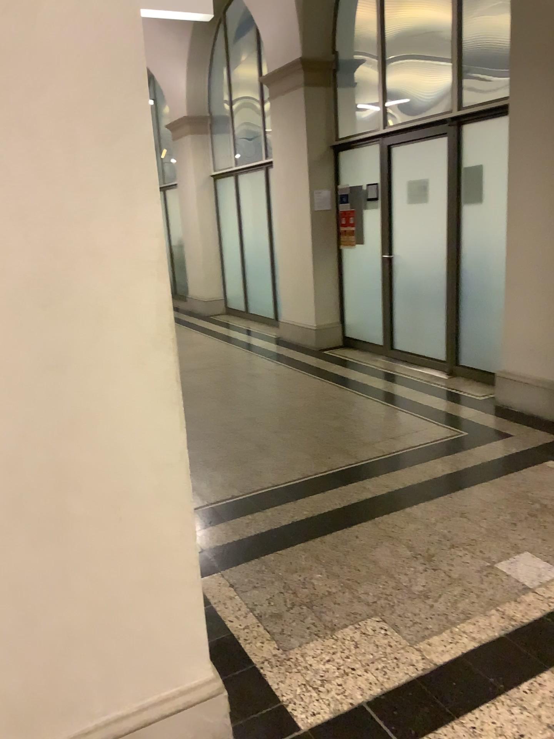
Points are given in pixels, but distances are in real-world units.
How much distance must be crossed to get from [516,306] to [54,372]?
3.79 metres

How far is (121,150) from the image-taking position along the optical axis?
1.37 meters

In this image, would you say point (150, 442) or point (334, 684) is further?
point (334, 684)

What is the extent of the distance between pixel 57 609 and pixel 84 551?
152 millimetres

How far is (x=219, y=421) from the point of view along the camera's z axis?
467cm

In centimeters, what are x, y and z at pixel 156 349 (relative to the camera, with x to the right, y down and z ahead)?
(-29, -3, 148)

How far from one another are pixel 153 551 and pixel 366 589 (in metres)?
1.21

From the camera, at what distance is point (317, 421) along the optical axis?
4.55 m

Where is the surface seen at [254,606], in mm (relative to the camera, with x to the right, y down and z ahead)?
(-86, 964, 2422)

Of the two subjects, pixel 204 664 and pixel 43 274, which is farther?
pixel 204 664

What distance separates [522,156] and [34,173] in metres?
3.70

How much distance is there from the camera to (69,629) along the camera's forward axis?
1.51 meters

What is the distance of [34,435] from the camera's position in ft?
4.55

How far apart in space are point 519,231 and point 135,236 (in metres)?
3.55

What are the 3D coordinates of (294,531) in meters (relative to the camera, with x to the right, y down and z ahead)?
(0.09, 0.82, 2.98)

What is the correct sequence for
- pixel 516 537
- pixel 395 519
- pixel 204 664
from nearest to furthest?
pixel 204 664 < pixel 516 537 < pixel 395 519

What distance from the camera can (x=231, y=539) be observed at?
2.94m

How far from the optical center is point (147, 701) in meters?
1.64

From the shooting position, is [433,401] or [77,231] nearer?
[77,231]

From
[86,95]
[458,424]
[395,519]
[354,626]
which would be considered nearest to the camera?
[86,95]

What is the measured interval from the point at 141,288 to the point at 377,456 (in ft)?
8.80

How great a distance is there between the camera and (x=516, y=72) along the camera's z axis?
13.2ft

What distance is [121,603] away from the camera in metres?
1.56
